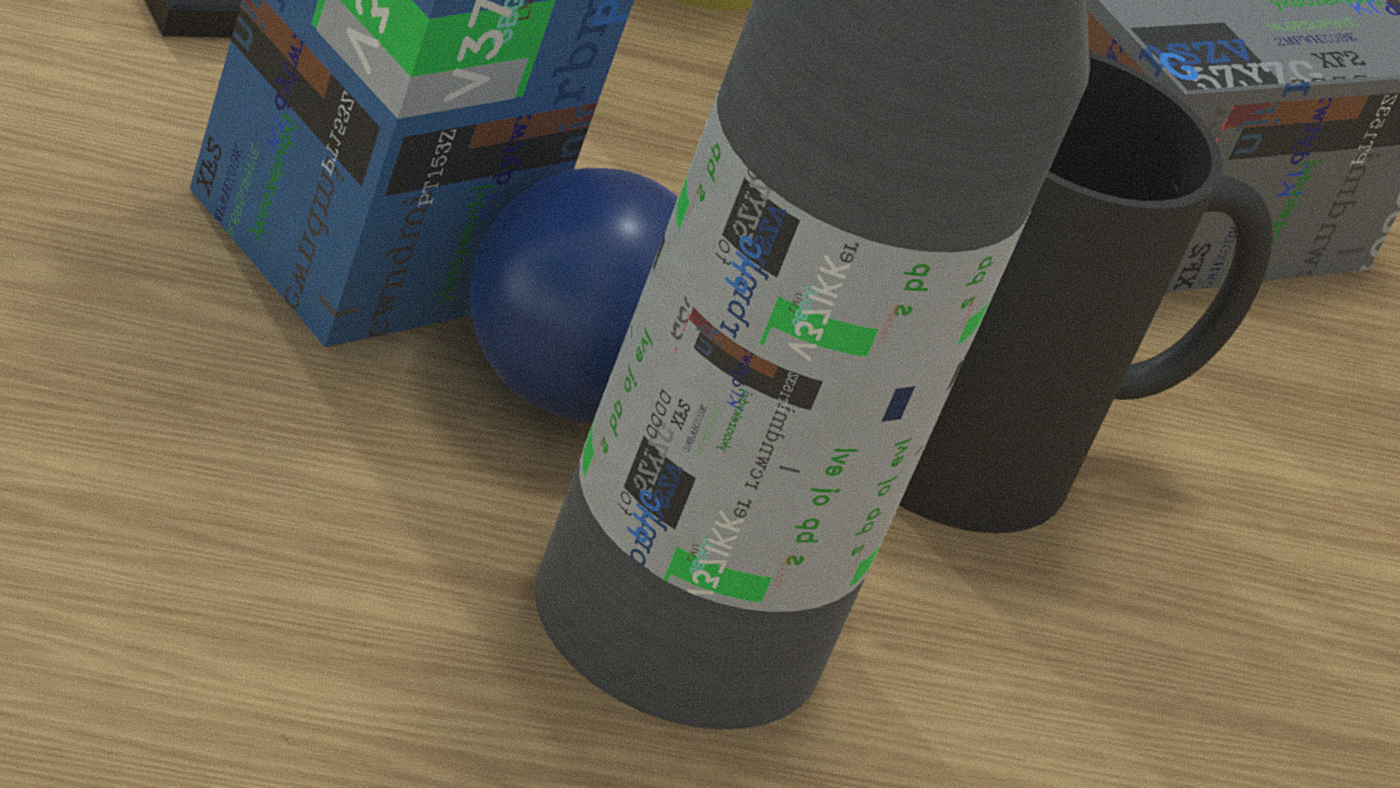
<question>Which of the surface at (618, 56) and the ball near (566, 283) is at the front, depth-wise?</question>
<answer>ball near (566, 283)</answer>
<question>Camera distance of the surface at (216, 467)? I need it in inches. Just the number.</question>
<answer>36.6</answer>
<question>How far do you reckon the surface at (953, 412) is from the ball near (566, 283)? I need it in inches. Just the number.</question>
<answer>4.4</answer>
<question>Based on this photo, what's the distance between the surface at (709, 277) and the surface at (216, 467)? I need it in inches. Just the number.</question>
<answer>6.1</answer>
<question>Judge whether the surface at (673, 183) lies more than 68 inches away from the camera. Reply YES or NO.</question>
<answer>NO</answer>
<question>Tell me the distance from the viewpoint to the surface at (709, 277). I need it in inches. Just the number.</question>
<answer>33.2</answer>
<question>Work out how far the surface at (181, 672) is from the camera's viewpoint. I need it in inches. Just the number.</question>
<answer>34.2</answer>
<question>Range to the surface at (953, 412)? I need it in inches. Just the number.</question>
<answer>38.6</answer>
